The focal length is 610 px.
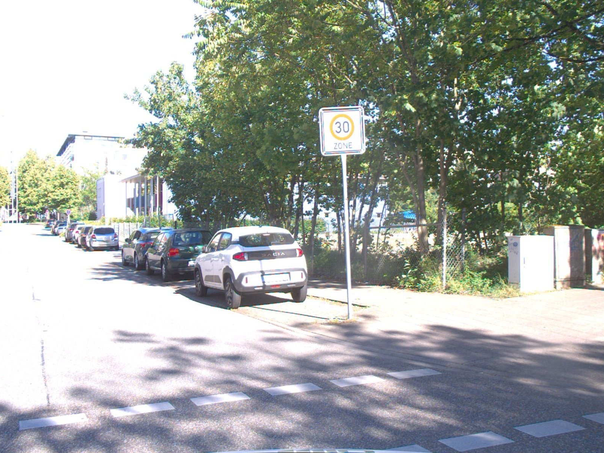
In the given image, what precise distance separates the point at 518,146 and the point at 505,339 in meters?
4.81

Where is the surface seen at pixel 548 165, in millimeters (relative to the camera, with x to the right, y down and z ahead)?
(5817, -1362, 14443)

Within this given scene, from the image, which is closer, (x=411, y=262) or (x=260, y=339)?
(x=260, y=339)

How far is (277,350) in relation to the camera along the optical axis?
7466 mm

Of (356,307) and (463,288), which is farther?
(463,288)

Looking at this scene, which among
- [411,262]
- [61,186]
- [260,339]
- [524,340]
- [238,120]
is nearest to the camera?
[524,340]

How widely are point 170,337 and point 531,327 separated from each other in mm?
4956

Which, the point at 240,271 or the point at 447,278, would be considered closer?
the point at 240,271

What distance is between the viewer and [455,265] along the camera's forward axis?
1223 cm

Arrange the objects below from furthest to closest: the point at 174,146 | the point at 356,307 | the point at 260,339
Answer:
the point at 174,146 → the point at 356,307 → the point at 260,339

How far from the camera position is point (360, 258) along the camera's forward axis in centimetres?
1757

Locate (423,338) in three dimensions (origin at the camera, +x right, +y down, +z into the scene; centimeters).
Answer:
(158, 139, 794)

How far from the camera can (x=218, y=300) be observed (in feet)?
42.9

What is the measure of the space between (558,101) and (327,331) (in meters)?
6.88

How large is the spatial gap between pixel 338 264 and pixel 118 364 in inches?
395

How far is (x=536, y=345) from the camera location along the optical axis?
289 inches

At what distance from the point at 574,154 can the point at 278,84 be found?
7519 millimetres

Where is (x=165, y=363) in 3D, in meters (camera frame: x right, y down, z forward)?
(-1.57, 1.49, 6.98)

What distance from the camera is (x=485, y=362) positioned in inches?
262

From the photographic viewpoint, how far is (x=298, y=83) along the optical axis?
54.6 ft

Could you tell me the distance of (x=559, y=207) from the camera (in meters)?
12.8

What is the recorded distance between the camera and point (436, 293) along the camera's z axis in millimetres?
11584

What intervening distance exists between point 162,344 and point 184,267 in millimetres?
9369
